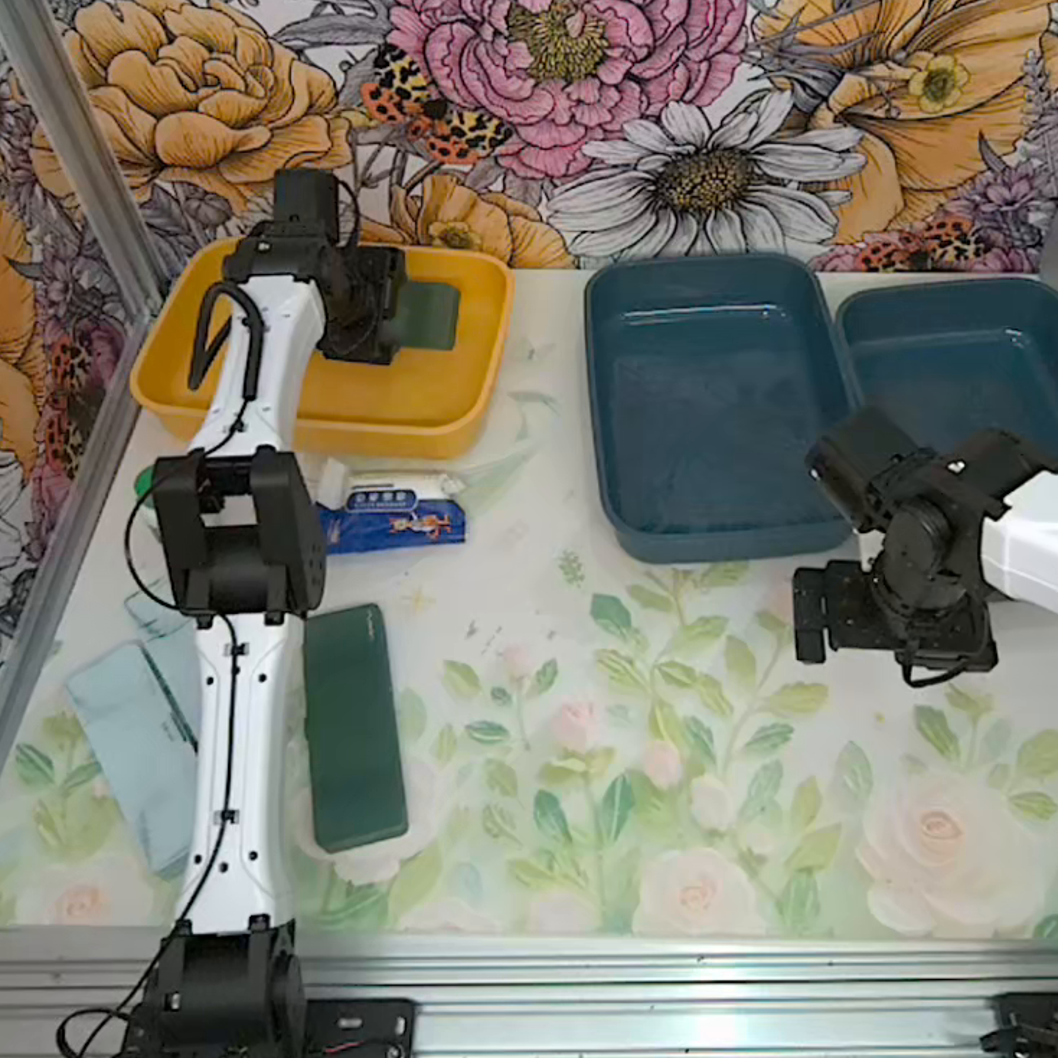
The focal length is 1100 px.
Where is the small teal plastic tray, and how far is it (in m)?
(666, 332), 1.176 m
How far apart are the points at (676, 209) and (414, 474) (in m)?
0.416
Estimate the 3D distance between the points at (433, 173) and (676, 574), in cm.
49.7
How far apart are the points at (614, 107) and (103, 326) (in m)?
0.603
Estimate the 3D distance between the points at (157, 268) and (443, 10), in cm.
48.2
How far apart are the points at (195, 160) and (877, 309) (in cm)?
73.0
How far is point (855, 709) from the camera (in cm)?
92.3
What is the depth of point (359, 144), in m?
1.135
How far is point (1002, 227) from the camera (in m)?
1.237
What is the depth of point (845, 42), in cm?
105.0
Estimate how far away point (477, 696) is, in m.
0.932
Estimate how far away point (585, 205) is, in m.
1.206
